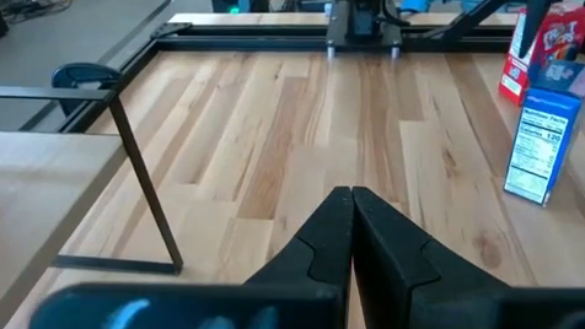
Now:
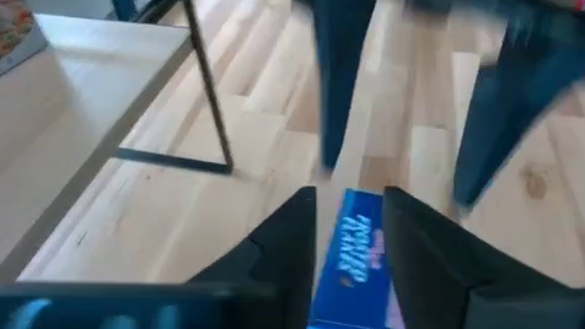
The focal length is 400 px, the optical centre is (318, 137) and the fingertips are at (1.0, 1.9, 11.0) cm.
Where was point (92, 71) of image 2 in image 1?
[15, 193]
